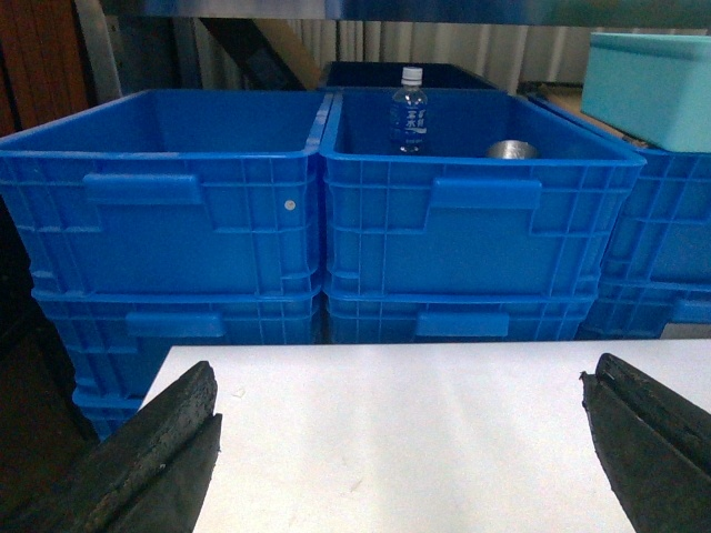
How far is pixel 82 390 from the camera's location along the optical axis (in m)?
0.568

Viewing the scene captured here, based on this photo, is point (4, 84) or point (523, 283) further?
point (4, 84)

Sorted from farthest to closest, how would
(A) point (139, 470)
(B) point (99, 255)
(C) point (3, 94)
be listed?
(C) point (3, 94) → (B) point (99, 255) → (A) point (139, 470)

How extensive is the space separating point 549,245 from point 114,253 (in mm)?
444

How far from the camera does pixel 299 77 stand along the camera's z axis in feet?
3.978

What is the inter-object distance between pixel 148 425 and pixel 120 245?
0.424m

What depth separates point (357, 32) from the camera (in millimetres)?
1722

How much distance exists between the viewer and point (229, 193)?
0.419 m

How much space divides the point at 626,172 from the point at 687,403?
41.3 centimetres

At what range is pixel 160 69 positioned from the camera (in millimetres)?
972

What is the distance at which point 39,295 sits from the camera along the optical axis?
1.539 feet

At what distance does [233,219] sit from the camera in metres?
0.433

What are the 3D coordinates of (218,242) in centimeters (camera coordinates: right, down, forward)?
(-14.8, -3.4, 44.6)

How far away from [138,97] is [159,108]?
60 mm

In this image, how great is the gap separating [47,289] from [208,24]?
2.947ft

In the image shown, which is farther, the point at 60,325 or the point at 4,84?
the point at 4,84

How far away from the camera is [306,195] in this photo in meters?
0.431

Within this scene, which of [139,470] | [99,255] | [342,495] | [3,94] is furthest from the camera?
[3,94]

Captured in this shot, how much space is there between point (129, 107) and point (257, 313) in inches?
15.79

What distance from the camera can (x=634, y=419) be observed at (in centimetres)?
8.5

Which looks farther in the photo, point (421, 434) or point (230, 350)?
point (230, 350)

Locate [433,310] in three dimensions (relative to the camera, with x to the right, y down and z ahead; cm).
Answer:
(7.4, 3.7, 50.1)

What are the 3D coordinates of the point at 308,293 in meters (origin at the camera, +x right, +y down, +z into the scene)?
(-0.063, 0.018, 0.483)
